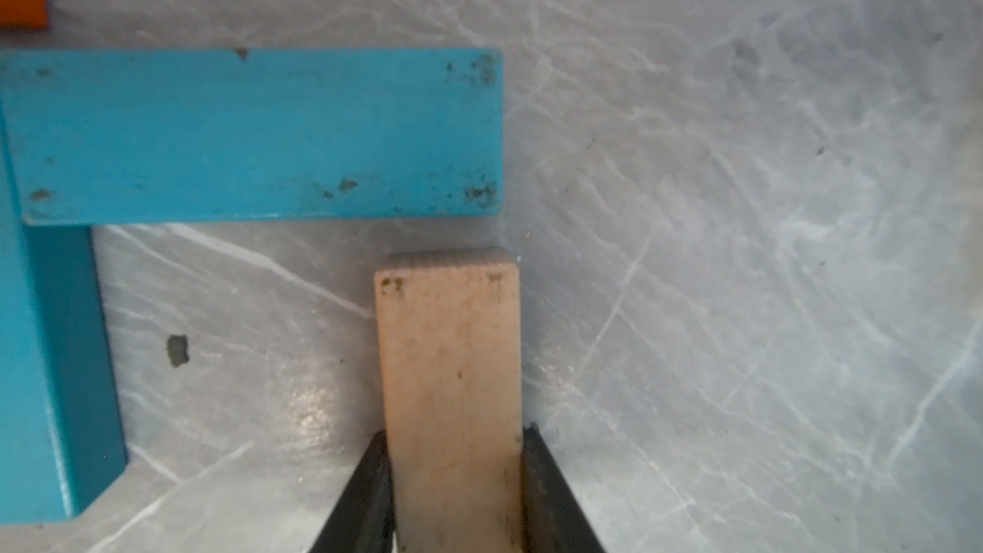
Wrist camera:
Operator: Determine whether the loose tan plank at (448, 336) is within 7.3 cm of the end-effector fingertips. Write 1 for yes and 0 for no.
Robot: 1
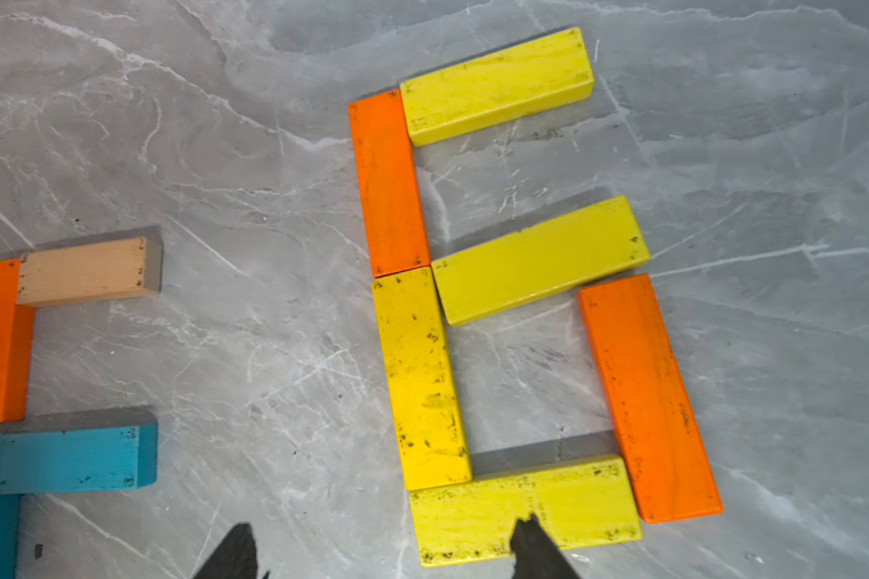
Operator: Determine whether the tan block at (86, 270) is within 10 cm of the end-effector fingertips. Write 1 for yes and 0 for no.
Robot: 0
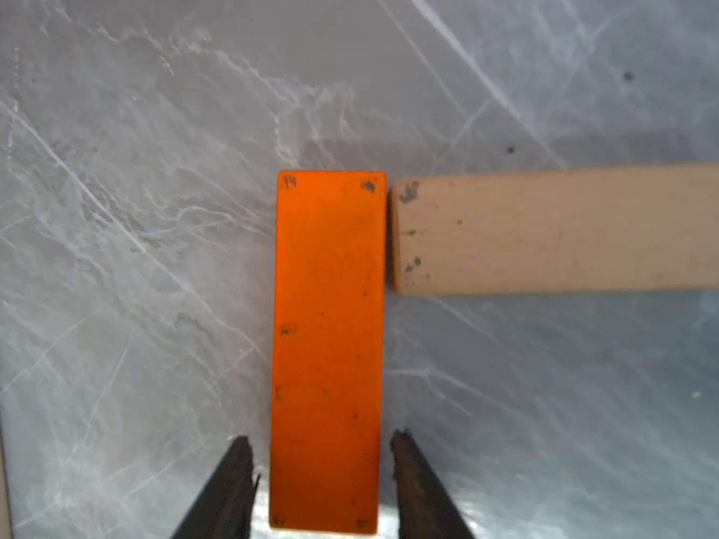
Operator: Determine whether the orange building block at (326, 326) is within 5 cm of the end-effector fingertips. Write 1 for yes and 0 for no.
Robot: 1
